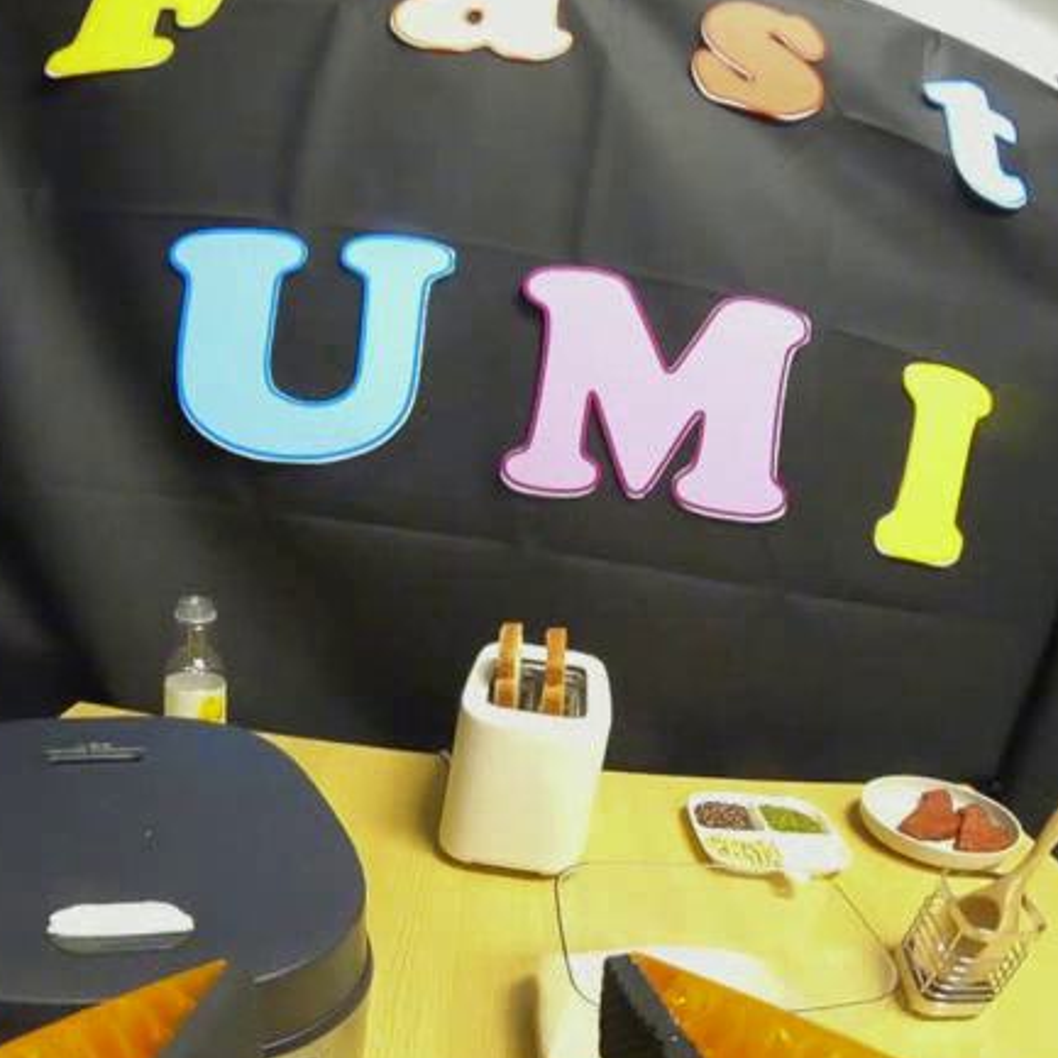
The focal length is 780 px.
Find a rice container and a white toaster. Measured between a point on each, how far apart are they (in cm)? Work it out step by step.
Rice container: pixel (729, 929), depth: about 54.7 cm
White toaster: pixel (529, 770), depth: about 60.0 cm
Offset in the image plane: about 21.8 cm
Depth offset = 60.0 - 54.7 = 5.3 cm
Total distance = sqrt(offset in the image plane^2 + depth offset^2) = sqrt(21.8^2 + 5.3^2) = 22.4 cm
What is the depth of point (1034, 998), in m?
0.400
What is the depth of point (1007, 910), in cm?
41.2
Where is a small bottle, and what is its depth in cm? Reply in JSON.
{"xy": [191, 663], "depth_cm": 73.7}
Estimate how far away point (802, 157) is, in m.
0.722
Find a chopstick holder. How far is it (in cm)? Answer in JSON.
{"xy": [971, 949], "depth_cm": 40.3}
